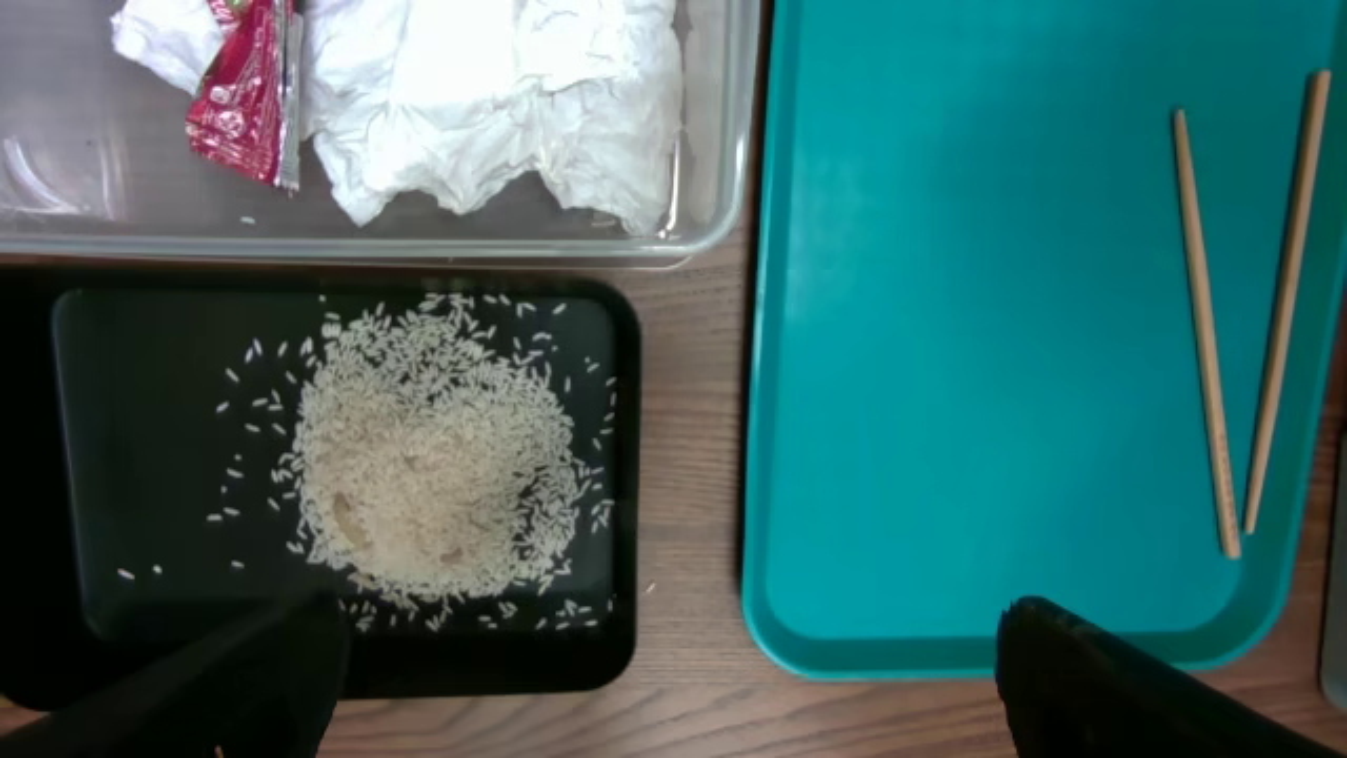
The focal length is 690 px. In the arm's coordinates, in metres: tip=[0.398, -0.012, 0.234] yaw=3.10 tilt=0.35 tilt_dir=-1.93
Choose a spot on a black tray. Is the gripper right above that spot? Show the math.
Black tray: at (148, 329)
Going straight down, the gripper lands at: (618, 388)
Error right in the picture ≈ -0.211 m
Error up in the picture ≈ 0.027 m
Picture right, in the arm's axes = (cos(yaw), sin(yaw)) = (cos(3.10), sin(3.10)) = (-0.999, 0.042)
Picture up, in the arm's axes = (-sin(yaw), cos(yaw)) = (-0.042, -0.999)
Move = error right × picture right + error up × picture up = -0.211 × (-0.999, 0.042) + 0.027 × (-0.042, -0.999) = (0.210, -0.036) m
Goal = tip + move = (0.398, -0.012) + (0.210, -0.036) = (0.608, -0.048) m
Length of the move = √(0.210² + (-0.036)²) = 0.213 m
Lined up (within 0.02 m)? 0.213 ≥ 0.02, so no
